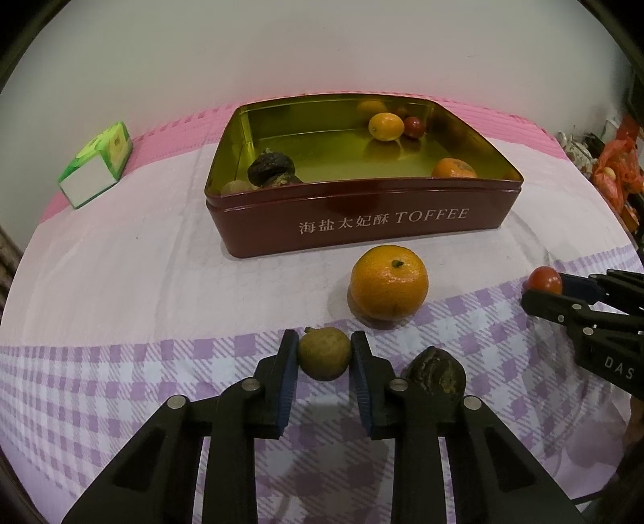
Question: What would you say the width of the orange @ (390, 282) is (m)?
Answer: Around 0.040 meters

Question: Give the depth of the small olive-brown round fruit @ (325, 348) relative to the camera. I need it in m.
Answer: Around 0.107 meters

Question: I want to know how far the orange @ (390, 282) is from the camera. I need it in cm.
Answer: Around 11.4 centimeters

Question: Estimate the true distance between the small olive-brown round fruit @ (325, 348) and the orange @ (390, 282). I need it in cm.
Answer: Around 4.3 centimeters

